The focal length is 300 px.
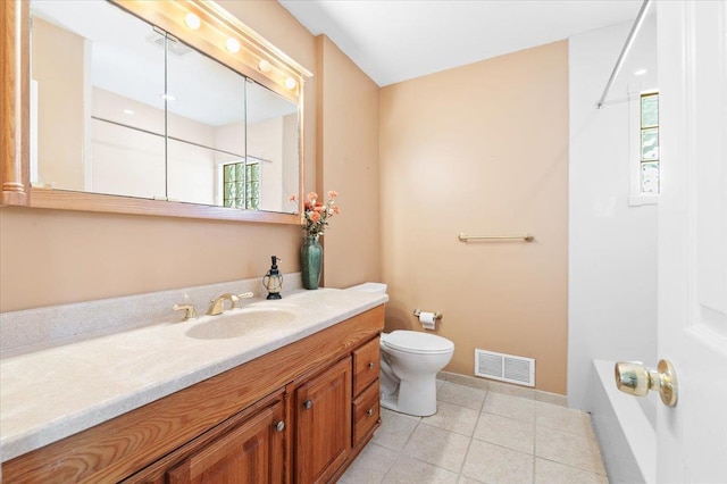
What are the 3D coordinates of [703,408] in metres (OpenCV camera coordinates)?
(0.43, 0.21, 0.39)

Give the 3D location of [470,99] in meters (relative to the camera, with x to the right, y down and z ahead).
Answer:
(0.84, -1.11, 2.36)

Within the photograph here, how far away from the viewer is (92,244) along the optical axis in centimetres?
104

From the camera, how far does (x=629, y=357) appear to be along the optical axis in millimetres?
1886

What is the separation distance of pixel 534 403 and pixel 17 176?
282 centimetres

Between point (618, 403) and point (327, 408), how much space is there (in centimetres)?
149

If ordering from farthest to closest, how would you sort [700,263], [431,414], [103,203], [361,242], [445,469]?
[361,242]
[431,414]
[445,469]
[103,203]
[700,263]

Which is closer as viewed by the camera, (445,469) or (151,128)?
(151,128)

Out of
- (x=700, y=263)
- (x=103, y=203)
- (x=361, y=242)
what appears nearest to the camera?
(x=700, y=263)

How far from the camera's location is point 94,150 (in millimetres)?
1030

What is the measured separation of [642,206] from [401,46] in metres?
1.88

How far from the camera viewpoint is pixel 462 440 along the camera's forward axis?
1.72 meters

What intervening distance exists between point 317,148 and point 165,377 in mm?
1656

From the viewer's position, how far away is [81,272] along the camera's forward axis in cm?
101

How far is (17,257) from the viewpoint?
0.89m

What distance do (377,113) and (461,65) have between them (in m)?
0.77

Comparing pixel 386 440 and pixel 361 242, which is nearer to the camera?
pixel 386 440

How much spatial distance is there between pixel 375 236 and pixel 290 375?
5.68 feet

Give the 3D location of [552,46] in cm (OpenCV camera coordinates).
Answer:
(131, -135, 209)

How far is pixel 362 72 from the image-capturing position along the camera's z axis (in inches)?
98.1

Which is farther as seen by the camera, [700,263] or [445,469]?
[445,469]

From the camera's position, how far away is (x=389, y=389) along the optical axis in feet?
7.12

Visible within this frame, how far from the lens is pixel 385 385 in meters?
2.18
